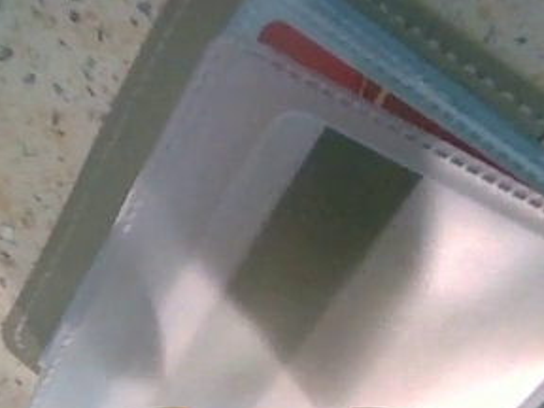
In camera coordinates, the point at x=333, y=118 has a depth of 0.101 m.
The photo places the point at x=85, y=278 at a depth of 0.136 m.
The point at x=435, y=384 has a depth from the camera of 0.106 m.
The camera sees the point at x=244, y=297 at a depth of 0.115 m.
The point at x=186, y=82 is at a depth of 0.123 m.
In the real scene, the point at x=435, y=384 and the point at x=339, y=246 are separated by 0.024 m, point to point.
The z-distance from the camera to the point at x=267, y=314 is 0.114 m.
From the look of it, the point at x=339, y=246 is 0.106 m from the camera.
